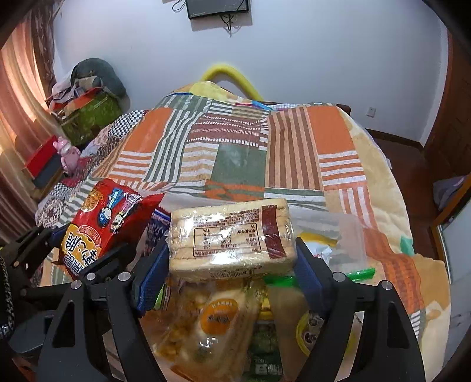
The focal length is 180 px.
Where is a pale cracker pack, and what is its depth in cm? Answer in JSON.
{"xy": [232, 235], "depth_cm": 9.4}
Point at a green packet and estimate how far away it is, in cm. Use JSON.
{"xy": [259, 347], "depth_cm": 9.5}
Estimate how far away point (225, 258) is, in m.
0.088
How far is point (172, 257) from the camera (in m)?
0.093
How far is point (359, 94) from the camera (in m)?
1.024
